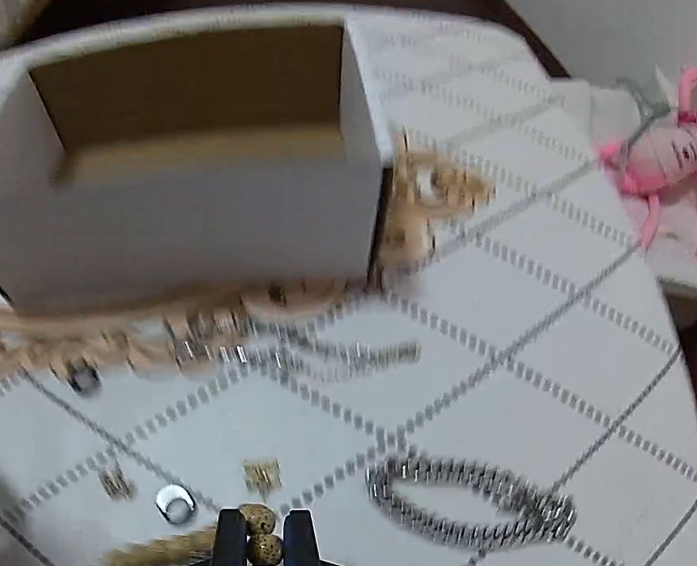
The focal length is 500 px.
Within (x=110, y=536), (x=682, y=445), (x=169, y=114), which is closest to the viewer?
(x=110, y=536)

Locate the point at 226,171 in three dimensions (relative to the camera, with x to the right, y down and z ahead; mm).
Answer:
(-40, -39, 166)

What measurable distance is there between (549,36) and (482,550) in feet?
4.407

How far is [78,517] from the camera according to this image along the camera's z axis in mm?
152

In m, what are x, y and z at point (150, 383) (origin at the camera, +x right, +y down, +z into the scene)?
(-0.080, 0.039, 0.187)

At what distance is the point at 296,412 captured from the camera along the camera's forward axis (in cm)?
18.5

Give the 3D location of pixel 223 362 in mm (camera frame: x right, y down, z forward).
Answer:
(-50, 32, 195)

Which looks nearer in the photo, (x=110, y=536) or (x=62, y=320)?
(x=110, y=536)

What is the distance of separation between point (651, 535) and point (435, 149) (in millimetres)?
227

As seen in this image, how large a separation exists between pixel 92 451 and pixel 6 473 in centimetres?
4.2

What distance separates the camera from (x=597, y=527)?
168mm

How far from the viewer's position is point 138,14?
4.310ft

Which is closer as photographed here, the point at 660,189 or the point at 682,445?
the point at 682,445

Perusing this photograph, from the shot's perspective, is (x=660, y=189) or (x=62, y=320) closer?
(x=62, y=320)

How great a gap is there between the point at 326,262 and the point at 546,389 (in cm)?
10.9

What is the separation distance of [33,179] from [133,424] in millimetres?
150

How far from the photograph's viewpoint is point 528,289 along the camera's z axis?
0.231m

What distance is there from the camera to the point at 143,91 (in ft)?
0.821

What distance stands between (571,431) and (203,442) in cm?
15.2

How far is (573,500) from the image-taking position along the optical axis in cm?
17.4

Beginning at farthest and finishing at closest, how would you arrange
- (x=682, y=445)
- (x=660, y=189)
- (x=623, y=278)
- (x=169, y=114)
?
(x=660, y=189) → (x=169, y=114) → (x=623, y=278) → (x=682, y=445)

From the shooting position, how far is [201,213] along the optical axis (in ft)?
0.595

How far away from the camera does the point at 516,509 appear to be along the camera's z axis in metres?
0.171
